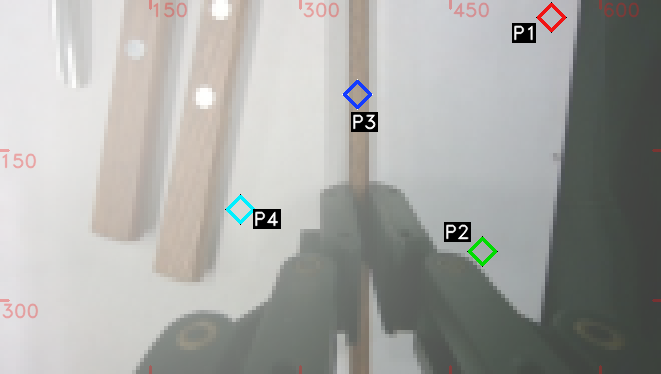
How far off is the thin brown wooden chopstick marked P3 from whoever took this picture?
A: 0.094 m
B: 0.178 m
A
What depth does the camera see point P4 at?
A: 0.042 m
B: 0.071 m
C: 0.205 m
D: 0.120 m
D
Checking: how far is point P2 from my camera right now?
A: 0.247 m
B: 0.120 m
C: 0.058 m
B
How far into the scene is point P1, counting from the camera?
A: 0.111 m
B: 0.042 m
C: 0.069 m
A
